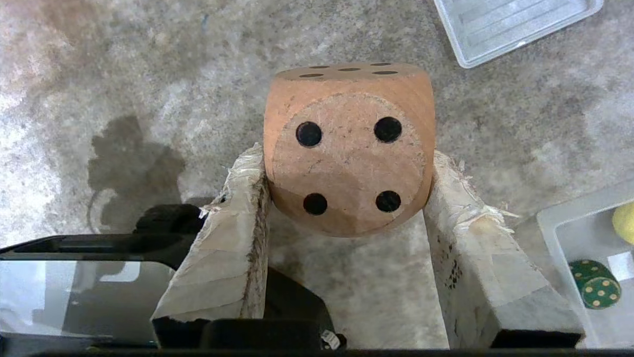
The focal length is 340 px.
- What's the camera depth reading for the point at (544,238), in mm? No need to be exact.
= 492
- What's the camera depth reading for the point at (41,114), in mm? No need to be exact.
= 614
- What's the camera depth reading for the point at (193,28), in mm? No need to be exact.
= 535
